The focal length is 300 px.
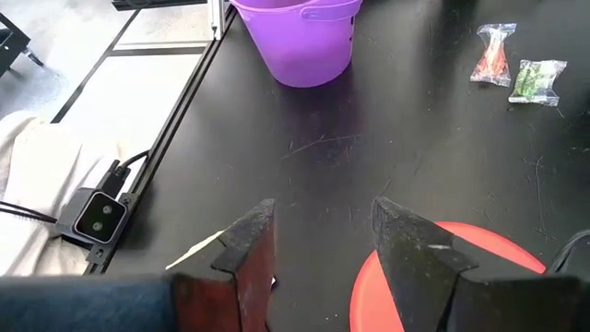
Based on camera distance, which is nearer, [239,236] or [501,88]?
[239,236]

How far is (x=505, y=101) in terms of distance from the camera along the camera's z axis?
305mm

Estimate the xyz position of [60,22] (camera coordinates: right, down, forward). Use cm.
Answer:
(-202.5, -123.4, 256.7)

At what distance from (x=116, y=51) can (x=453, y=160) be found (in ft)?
7.920

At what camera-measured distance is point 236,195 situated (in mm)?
315

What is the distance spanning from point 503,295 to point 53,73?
2822mm

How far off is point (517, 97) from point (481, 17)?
0.463 feet

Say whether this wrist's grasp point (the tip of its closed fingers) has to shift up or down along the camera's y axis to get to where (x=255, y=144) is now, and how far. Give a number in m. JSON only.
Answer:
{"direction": "up", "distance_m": 0.042}

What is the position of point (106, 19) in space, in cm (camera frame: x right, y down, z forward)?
(-152.3, -117.9, 240.5)

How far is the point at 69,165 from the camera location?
56.7cm

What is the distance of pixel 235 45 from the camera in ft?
1.503

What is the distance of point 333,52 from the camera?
1.099 ft

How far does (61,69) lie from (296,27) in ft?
8.440

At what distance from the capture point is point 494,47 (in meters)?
0.344

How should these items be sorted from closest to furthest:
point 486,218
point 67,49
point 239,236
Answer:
point 239,236 < point 486,218 < point 67,49

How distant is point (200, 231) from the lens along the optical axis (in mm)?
302

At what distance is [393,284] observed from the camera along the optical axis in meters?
0.088

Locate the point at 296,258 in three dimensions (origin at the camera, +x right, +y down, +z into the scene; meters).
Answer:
(0.002, 0.084, 0.267)

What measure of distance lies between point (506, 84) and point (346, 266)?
10.17 inches

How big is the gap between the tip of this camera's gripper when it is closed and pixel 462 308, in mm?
57

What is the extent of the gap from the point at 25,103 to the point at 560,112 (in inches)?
107.57

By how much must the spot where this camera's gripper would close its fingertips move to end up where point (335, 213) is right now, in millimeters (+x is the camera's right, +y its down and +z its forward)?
(28, 27, 173)

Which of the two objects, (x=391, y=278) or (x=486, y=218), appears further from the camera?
(x=486, y=218)

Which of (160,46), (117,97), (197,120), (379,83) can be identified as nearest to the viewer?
(379,83)

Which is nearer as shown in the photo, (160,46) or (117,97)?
(117,97)

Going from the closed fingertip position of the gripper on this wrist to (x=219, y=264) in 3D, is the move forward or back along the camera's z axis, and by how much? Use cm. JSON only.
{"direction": "back", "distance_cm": 4.8}

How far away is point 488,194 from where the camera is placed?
10.26 inches
